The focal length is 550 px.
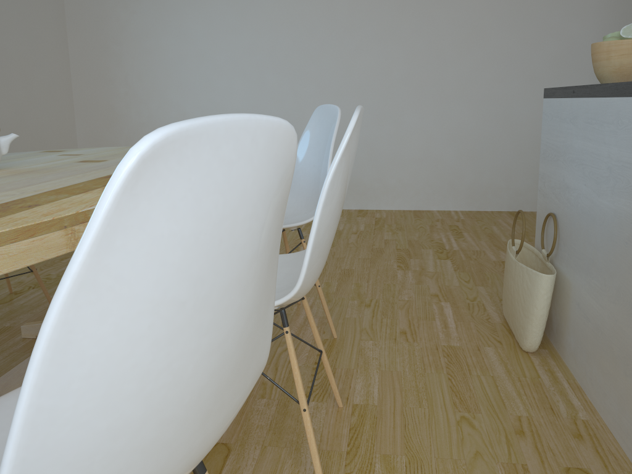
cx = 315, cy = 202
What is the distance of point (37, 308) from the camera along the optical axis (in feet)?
8.21

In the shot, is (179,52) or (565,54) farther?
(179,52)

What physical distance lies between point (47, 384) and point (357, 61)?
4254 millimetres

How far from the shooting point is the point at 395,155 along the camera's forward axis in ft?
14.9

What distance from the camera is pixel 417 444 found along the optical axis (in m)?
1.47

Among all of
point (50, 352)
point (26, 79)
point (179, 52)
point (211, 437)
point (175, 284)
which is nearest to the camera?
point (50, 352)

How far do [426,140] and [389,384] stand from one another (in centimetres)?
299

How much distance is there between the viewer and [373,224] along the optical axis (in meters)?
4.08

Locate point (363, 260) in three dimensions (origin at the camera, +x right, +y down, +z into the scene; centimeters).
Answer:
(28, 34, 317)

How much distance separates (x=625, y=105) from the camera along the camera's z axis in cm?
144

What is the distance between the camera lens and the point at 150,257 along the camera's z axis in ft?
1.49

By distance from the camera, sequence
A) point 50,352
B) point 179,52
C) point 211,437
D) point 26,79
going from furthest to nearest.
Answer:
1. point 179,52
2. point 26,79
3. point 211,437
4. point 50,352

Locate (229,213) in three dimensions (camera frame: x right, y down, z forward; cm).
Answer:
(-8, 1, 52)

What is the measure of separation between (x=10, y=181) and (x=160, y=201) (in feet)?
3.65

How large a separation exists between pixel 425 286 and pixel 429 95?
2.16m

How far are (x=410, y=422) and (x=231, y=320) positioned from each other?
1155mm

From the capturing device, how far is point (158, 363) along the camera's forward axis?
1.66 feet

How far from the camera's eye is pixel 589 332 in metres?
1.68

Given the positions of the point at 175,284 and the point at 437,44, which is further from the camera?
the point at 437,44

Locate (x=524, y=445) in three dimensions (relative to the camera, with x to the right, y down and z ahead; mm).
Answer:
(555, 649, 1456)

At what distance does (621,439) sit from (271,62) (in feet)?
12.3

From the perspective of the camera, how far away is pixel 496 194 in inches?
177

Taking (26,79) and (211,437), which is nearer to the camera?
(211,437)
